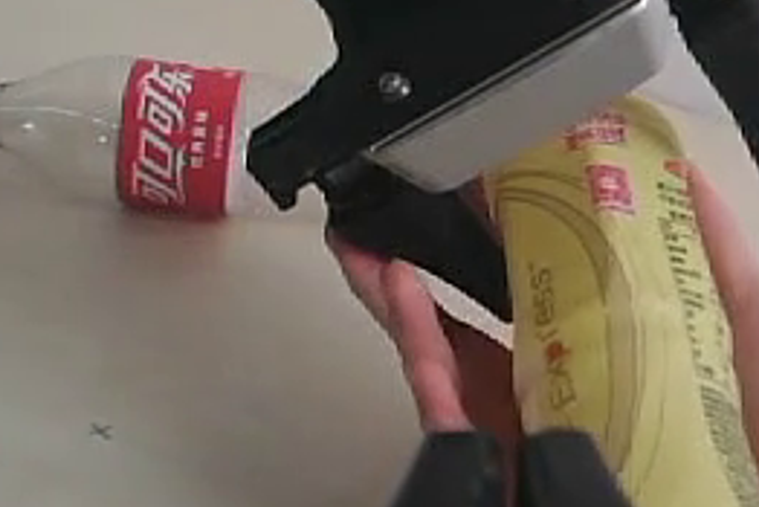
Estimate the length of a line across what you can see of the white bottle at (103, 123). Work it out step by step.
Real span ≈ 6.1 cm
Endpoints: (93, 199), (112, 58)
Apparent span = √((112 − 93)² + (199 − 58)²) = 142 px
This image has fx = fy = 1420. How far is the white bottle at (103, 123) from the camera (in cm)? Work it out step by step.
Depth = focal length × real span ÷ apparent span = 1420 × 6.1 ÷ 142 = 61.0 cm
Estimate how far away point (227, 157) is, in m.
0.593
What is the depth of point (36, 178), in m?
0.625
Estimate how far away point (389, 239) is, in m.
0.388
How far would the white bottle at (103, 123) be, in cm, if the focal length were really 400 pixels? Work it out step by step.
Depth = focal length × real span ÷ apparent span = 400 × 6.1 ÷ 142 = 17.2 cm
